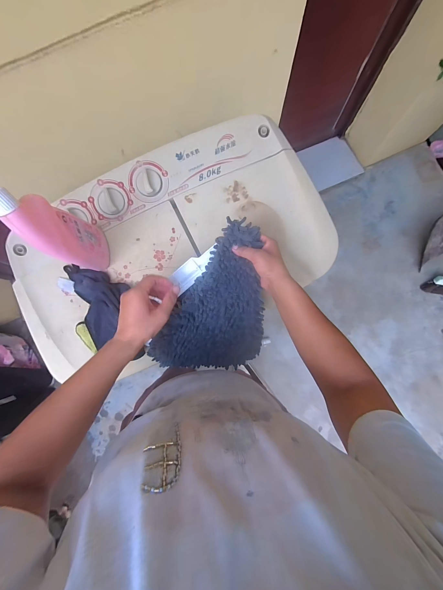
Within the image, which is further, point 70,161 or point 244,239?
point 70,161

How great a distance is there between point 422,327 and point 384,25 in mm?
1430

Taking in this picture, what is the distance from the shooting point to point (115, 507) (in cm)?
17.9

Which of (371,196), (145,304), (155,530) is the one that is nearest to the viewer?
(155,530)

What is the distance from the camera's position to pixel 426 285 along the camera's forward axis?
51.32 inches

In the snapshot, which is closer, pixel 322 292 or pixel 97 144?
pixel 97 144

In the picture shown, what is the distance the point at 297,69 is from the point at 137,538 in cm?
160.0

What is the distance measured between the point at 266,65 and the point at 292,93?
2.606 ft

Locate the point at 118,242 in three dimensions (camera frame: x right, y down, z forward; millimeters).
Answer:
(-233, -119, 520)

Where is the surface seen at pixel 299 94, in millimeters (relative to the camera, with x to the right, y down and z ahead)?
(397, -1021, 1169)

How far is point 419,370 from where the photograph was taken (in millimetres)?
1349

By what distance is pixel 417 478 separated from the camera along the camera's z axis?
0.208m

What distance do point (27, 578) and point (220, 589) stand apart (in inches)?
5.34

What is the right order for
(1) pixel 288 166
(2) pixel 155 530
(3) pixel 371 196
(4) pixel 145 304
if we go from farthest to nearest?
(3) pixel 371 196
(1) pixel 288 166
(4) pixel 145 304
(2) pixel 155 530

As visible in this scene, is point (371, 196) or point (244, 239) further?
point (371, 196)

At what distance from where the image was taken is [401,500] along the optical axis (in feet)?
0.620

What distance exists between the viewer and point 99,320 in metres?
0.462

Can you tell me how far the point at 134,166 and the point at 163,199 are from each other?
0.094 metres

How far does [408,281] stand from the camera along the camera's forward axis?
1.346 metres

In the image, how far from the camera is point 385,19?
85.3 centimetres

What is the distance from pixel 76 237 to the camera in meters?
0.412

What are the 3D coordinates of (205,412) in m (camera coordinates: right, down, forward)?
(-0.020, 0.147, 0.286)
